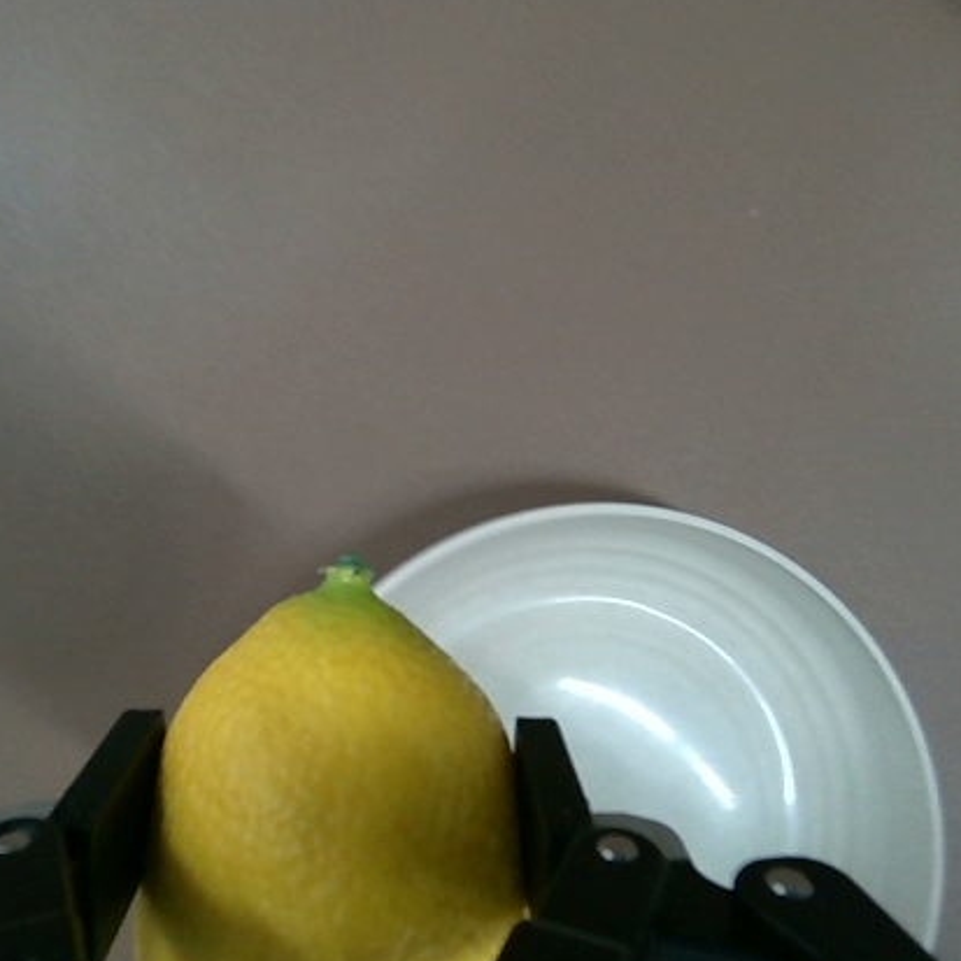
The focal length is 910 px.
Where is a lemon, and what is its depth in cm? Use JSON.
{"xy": [333, 845], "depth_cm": 12.4}
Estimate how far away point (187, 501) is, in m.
0.263
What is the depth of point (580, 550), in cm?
25.7
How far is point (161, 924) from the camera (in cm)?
12.8
